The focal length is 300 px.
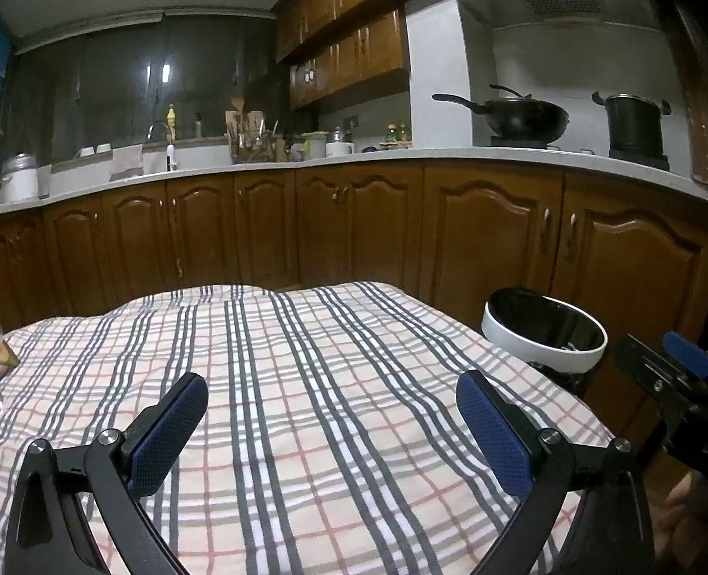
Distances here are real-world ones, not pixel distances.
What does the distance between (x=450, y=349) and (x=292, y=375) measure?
18.9 centimetres

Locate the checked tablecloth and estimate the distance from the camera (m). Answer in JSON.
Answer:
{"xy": [320, 381], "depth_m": 0.303}

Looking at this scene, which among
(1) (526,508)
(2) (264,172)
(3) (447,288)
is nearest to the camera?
(1) (526,508)

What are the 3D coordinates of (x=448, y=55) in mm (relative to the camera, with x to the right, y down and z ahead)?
(422, -966, 943)

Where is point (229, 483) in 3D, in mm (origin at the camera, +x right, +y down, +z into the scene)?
(-88, 145, 172)

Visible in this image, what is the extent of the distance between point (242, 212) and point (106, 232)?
2.369ft

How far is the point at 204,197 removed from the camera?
1321mm

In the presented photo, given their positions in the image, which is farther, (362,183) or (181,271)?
(181,271)

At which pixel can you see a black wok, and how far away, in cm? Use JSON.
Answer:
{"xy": [521, 117], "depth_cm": 74.5}

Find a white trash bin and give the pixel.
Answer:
(545, 342)

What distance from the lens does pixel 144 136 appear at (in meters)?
1.482

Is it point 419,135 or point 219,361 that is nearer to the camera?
point 219,361

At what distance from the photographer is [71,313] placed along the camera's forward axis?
3.299 feet

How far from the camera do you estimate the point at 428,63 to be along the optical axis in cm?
103.4

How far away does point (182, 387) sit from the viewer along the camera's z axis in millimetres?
87

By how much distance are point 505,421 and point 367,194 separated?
3.728 ft

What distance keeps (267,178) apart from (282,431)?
1493 millimetres

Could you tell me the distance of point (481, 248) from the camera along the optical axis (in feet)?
2.597

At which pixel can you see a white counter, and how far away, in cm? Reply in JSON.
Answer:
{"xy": [491, 154], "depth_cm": 66.6}

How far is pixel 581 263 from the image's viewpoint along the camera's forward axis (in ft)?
1.830

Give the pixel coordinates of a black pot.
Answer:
(633, 122)

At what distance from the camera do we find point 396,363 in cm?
33.2
